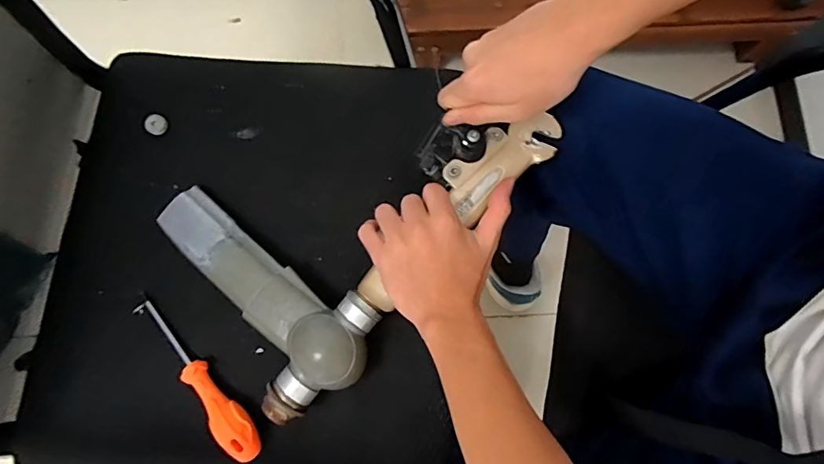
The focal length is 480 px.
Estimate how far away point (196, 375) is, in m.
0.453
